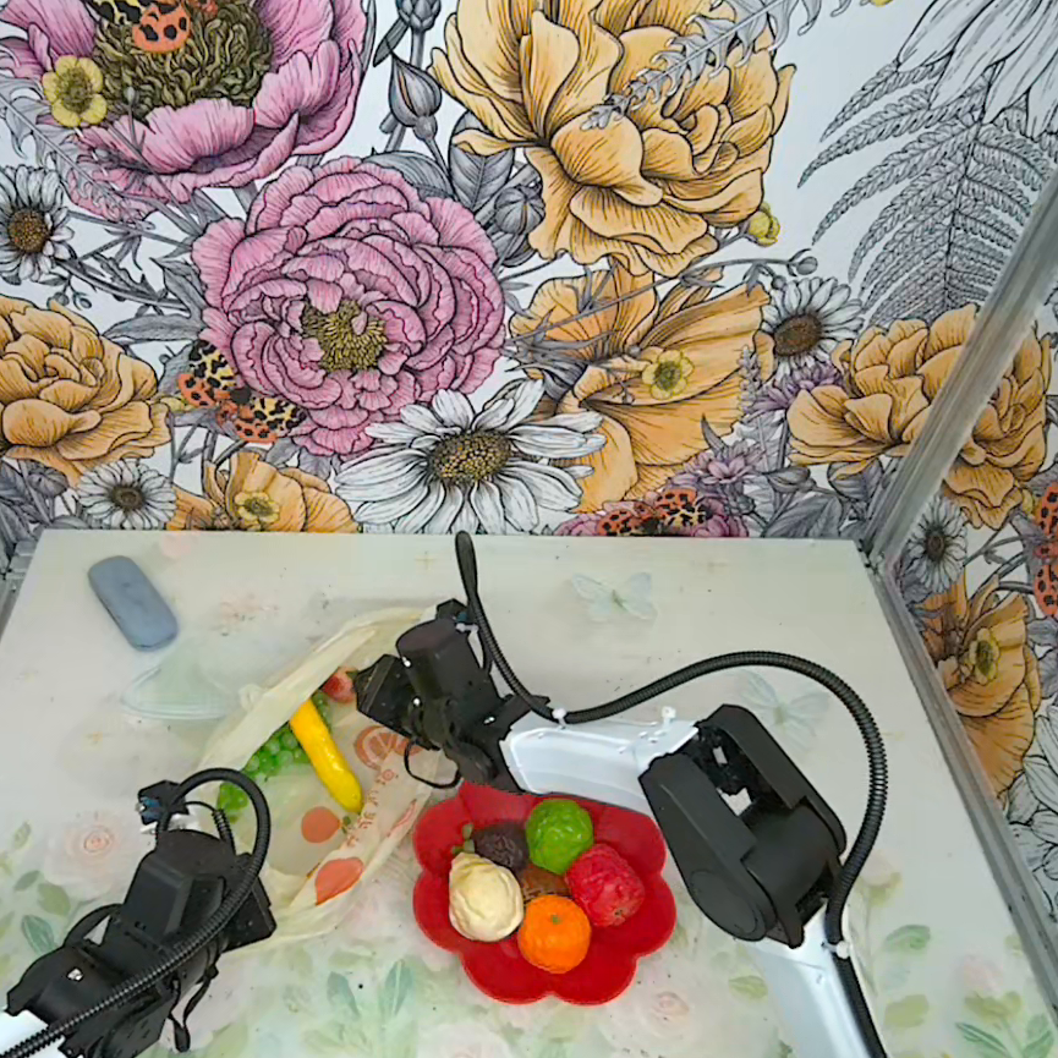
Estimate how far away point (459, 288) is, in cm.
100.4
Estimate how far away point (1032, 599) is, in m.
0.995
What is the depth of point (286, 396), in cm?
110.5
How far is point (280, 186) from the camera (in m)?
0.921
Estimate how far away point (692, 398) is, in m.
1.108
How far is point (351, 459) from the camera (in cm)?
117.9
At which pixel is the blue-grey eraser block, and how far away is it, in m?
(130, 601), 1.136 m
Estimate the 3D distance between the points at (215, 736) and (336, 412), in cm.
44.6
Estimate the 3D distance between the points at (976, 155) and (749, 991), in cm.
83.1
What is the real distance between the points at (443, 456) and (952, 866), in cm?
72.7
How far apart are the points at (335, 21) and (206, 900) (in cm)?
74.4
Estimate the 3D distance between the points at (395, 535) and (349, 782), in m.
0.416
